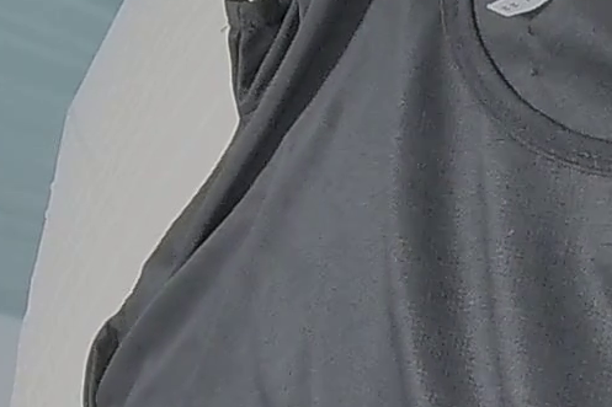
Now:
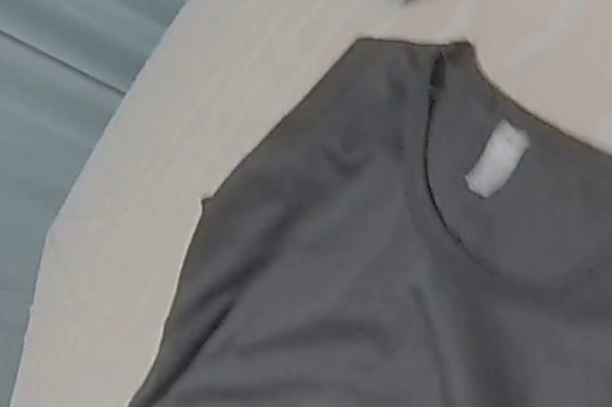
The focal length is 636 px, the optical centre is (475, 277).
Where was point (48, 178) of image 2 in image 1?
[69, 59]
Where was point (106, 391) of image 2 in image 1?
[116, 246]
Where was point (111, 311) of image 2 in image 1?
[123, 169]
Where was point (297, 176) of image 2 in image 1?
out of view
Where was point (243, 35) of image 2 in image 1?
out of view
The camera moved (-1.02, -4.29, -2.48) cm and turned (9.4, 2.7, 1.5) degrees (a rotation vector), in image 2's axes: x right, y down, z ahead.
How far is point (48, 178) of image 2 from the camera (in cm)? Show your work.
In image 1: (69, 59)
Lens distortion: too large to triangulate
Estimated depth ≈ 154.7 cm
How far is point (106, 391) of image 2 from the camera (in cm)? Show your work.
In image 1: (116, 246)
Lens distortion: too large to triangulate
Estimated depth ≈ 59.3 cm
